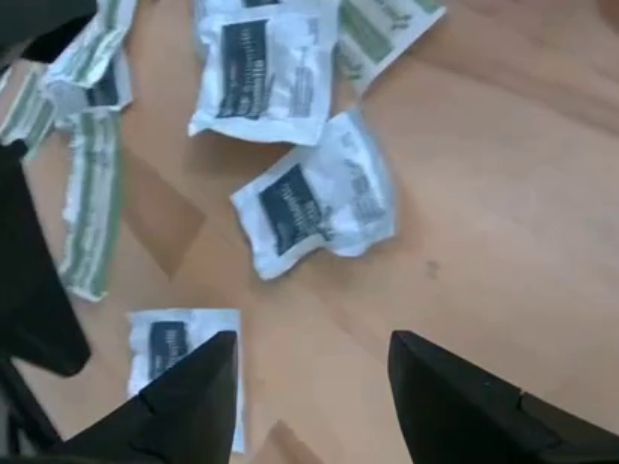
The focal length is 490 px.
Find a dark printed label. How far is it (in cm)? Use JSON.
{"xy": [246, 86], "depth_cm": 17.9}
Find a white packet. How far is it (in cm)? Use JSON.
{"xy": [317, 205], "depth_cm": 16.0}
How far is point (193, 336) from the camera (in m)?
0.188
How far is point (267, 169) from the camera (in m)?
0.175
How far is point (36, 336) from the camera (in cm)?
16.3
